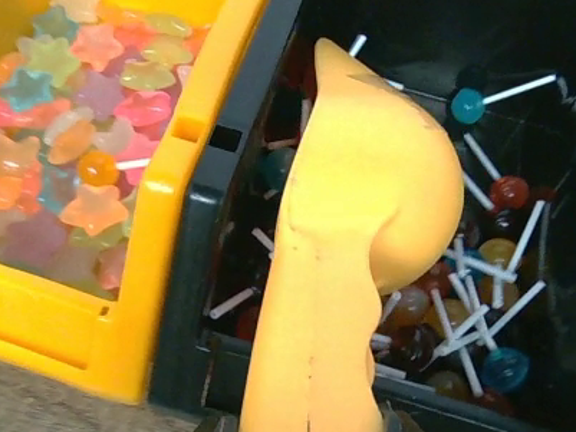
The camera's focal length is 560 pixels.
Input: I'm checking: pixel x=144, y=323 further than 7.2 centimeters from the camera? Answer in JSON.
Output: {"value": true}
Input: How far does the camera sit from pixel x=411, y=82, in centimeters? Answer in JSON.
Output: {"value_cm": 24.3}
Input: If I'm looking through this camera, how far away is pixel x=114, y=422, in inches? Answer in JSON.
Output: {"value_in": 6.8}
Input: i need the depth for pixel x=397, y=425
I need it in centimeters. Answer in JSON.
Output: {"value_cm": 8.4}
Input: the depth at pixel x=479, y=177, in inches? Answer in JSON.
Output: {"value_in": 9.1}
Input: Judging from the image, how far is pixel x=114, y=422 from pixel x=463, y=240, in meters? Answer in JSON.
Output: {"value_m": 0.135}
